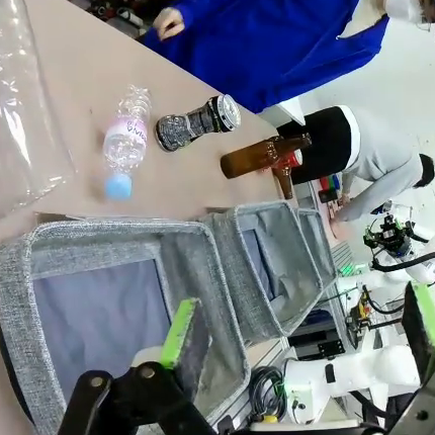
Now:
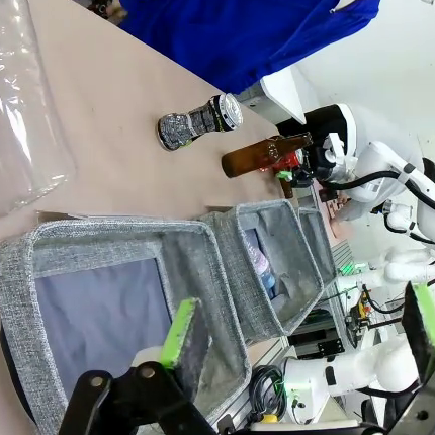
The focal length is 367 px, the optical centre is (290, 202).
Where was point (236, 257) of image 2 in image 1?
[235, 258]
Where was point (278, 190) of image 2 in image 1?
[277, 191]
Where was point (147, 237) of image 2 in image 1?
[145, 238]
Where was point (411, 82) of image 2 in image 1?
[410, 83]
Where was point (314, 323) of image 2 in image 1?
[314, 324]
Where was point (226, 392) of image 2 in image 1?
[225, 393]
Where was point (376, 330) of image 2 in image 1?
[377, 330]
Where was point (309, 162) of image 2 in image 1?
[307, 163]
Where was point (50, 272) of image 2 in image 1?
[48, 273]
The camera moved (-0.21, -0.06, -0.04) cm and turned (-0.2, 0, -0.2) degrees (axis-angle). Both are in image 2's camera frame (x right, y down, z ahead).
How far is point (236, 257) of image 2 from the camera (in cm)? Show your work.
Same point in image 1: (235, 258)
Lens distortion: small
Corrected for the turn = (235, 258) rotated by (0.2, 0, 0.2) degrees = (235, 256)
Parallax in x = 235 - 236 = -1 px, too small to triangulate
Estimated depth ~ 53.8 cm
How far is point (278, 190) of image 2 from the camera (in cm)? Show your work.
Same point in image 1: (277, 191)
Lens distortion: small
Corrected for the turn = (277, 191) rotated by (0.2, 0, 0.2) degrees = (277, 190)
Parallax in x = 277 - 278 = -1 px, too small to triangulate
Estimated depth ~ 107.0 cm
